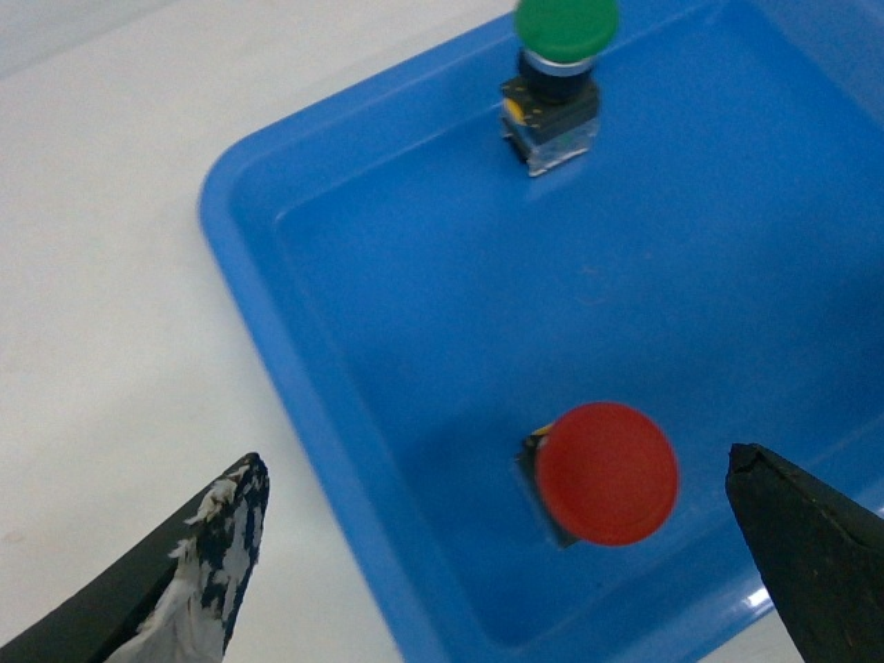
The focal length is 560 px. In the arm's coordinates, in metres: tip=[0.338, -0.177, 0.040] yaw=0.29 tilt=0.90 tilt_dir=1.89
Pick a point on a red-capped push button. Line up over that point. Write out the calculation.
Red-capped push button: at (607, 474)
Where the gripper would land: (494, 517)
Gap right in the image ~ 0.029 m
Gap up in the image ~ 0.005 m
Image right, in the arm's axes = (cos(yaw), sin(yaw)) = (cos(0.29), sin(0.29)) = (0.958, 0.286)
Image up, in the arm's axes = (-sin(yaw), cos(yaw)) = (-0.286, 0.958)
Move = gap right * image right + gap up * image up = 0.029 * (0.958, 0.286) + 0.005 * (-0.286, 0.958) = (0.026, 0.013) m
Goal = tip + move = (0.338, -0.177) + (0.026, 0.013) = (0.364, -0.164) m
Length of the move = sqrt(0.026**2 + 0.013**2) = 0.029 m
Lined up already (within 0.02 m)? 0.029 >= 0.02, so no
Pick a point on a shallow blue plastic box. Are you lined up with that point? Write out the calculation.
Shallow blue plastic box: at (347, 401)
Where the gripper would land: (494, 517)
Gap right in the image ~ -0.057 m
Gap up in the image ~ 0.046 m
Image right, in the arm's axes = (cos(yaw), sin(yaw)) = (cos(0.29), sin(0.29)) = (0.958, 0.286)
Image up, in the arm's axes = (-sin(yaw), cos(yaw)) = (-0.286, 0.958)
Move = gap right * image right + gap up * image up = -0.057 * (0.958, 0.286) + 0.046 * (-0.286, 0.958) = (-0.068, 0.028) m
Goal = tip + move = (0.338, -0.177) + (-0.068, 0.028) = (0.270, -0.149) m
Length of the move = sqrt((-0.068)**2 + 0.028**2) = 0.074 m
Lined up (within 0.02 m)? 0.074 >= 0.02, so no
